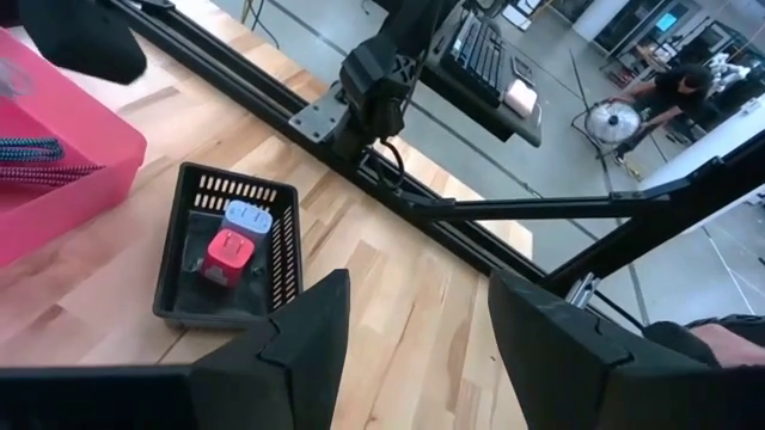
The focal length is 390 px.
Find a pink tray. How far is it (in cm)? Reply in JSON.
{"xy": [56, 112], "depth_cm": 35.4}
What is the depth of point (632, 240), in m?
0.47
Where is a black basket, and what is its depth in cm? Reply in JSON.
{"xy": [195, 303], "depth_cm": 33.7}
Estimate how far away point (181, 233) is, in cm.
35.5
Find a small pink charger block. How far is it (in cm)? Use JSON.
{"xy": [230, 249], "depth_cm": 34.2}
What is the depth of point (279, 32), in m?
2.31
